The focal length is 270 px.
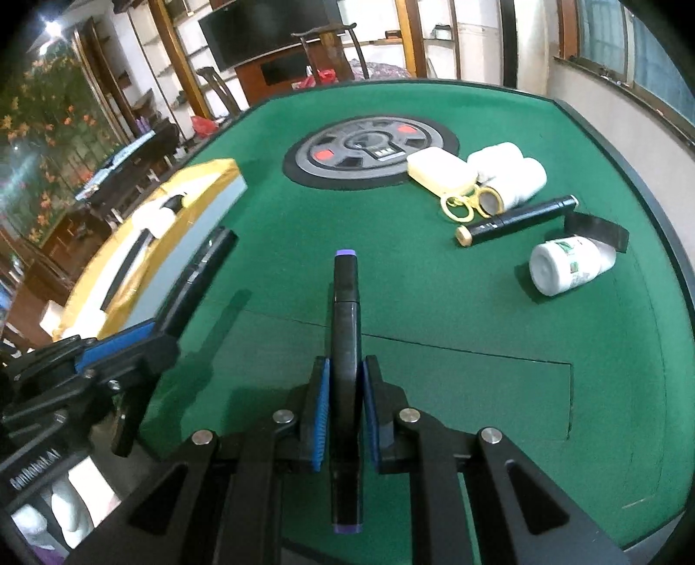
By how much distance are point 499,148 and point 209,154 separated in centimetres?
50.6

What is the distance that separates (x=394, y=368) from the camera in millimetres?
145

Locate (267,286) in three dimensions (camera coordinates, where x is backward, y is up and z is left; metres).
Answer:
(-0.199, 0.005, 0.059)

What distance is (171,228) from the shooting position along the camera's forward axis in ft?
0.669

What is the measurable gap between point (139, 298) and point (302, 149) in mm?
281

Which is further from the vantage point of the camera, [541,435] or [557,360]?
[557,360]

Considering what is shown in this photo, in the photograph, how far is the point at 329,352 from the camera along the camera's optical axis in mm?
159

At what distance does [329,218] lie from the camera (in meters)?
0.231

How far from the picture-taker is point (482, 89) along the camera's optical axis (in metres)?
0.428

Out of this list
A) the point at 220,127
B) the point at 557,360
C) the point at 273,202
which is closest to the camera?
the point at 557,360

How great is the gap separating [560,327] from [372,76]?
6.448 feet

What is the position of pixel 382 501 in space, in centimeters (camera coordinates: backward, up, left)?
(-10.5, -10.5, -1.9)

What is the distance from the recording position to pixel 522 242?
0.176 m

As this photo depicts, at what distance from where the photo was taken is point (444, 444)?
0.062 metres

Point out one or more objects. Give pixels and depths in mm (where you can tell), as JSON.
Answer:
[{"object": "white pill bottle", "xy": [569, 267], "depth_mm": 122}, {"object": "yellow ring", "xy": [456, 207]}, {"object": "grey round panel", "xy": [369, 150], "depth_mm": 292}, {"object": "cream case", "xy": [439, 170], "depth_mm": 214}, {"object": "black strip", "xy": [595, 230]}]

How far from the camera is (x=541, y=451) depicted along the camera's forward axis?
9.7 cm

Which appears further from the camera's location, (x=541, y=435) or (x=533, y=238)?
(x=533, y=238)

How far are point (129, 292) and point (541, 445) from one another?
0.306 meters
